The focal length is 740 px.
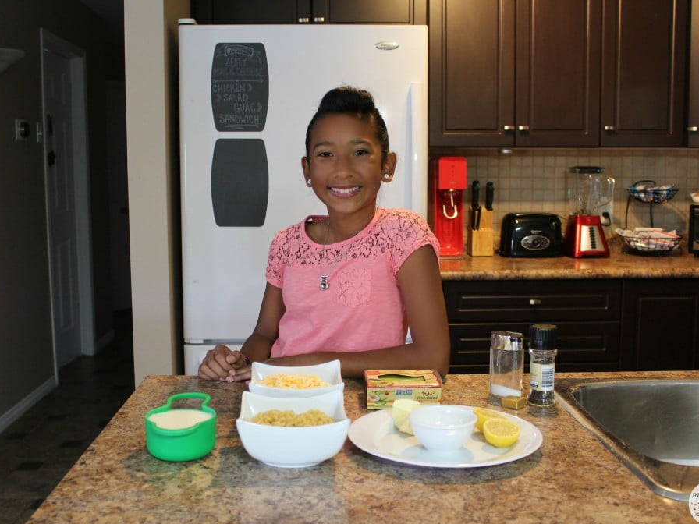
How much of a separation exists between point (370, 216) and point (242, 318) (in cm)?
113

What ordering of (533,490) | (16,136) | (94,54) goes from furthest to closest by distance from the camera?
1. (94,54)
2. (16,136)
3. (533,490)

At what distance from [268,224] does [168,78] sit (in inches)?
25.4

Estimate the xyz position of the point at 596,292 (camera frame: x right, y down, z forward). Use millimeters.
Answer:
(979, 119, 2938)

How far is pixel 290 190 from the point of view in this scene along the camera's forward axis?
263 centimetres

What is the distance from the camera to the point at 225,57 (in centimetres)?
261

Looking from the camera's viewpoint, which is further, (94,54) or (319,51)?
(94,54)

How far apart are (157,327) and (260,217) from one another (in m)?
0.54

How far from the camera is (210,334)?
2642 mm

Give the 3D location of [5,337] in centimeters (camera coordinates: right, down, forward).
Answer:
(-174, 38, 372)

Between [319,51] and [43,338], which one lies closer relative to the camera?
[319,51]

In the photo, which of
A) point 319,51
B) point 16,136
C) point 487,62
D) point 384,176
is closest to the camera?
point 384,176

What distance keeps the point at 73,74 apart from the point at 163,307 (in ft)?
9.93

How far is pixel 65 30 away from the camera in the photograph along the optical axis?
470 cm

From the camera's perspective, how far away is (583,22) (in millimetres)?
3102

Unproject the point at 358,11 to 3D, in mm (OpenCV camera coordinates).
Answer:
(36, -1019, 2994)

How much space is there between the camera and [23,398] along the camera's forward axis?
13.0 feet

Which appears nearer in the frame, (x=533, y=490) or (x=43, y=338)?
(x=533, y=490)

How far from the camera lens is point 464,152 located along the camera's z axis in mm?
3475

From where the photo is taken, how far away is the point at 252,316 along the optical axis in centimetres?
263

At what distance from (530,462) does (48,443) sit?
305 cm

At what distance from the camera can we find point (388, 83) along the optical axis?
2.62 meters

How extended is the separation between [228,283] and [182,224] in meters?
0.27
